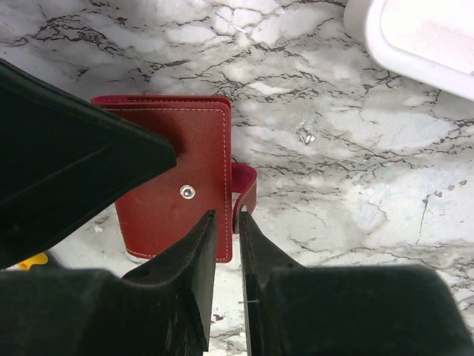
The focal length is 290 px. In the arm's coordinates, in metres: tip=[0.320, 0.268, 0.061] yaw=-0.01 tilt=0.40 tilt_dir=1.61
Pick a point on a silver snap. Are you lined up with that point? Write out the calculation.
Silver snap: pixel (187, 190)
Going straight down, the gripper lands at: (229, 198)
Offset right in the image ≈ -0.025 m
Offset up in the image ≈ 0.004 m
Image right, in the arm's axes = (cos(yaw), sin(yaw)) = (cos(-0.01), sin(-0.01)) = (1.000, -0.010)
Image up, in the arm's axes = (-sin(yaw), cos(yaw)) = (0.010, 1.000)
Move = offset right × image right + offset up × image up = -0.025 × (1.000, -0.010) + 0.004 × (0.010, 1.000) = (-0.025, 0.004) m
Target = tip + move = (0.320, 0.268) + (-0.025, 0.004) = (0.295, 0.272) m
Length of the move = √((-0.025)² + 0.004²) = 0.025 m
Lined up (within 0.02 m)? 0.025 ≥ 0.02, so no
